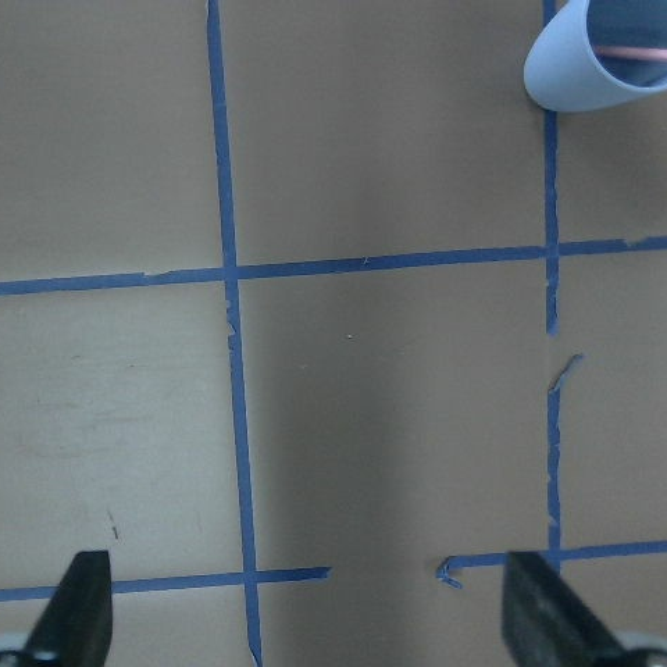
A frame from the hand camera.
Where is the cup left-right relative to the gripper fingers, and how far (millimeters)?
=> right: 182
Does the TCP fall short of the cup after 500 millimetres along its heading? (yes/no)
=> no
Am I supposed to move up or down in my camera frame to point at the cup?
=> up
